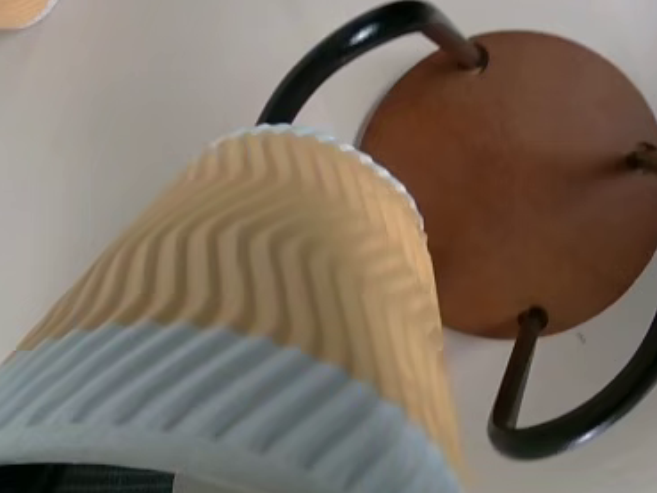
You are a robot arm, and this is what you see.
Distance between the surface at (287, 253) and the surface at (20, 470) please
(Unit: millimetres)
40 mm.
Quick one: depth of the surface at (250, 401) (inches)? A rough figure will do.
3 in.
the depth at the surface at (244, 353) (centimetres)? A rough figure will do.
7 cm.
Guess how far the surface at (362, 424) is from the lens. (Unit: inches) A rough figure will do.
3 in.
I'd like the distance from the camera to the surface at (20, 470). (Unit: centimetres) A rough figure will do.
6 cm.
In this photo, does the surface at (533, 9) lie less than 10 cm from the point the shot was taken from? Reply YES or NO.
NO.
